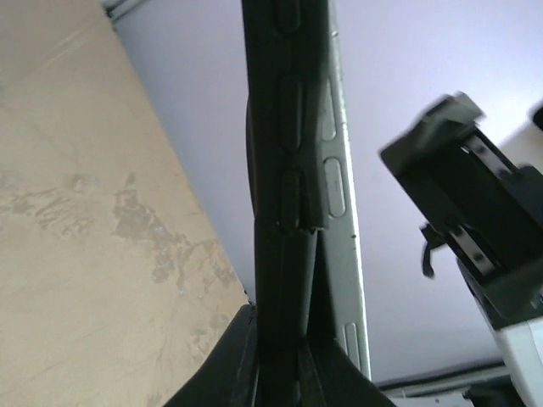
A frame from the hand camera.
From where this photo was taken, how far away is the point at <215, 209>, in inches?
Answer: Around 29.5 in.
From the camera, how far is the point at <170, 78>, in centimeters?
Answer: The point at <170, 78> sits about 69.2 cm away.
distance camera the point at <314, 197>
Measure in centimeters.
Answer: Looks like 6.0 cm.
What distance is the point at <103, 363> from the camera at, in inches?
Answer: 13.9 in from the camera.
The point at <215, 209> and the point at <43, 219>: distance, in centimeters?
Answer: Approximately 41.4 cm.
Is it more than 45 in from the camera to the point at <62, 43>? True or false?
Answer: false
